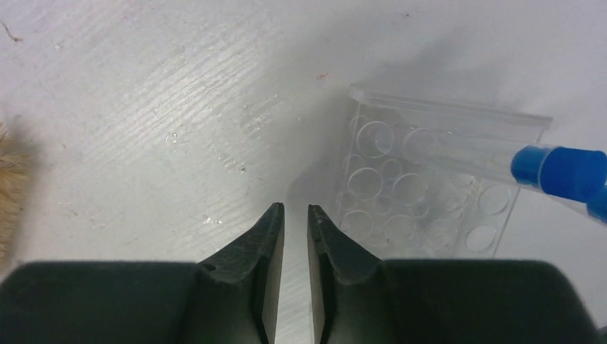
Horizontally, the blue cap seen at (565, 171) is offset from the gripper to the right.
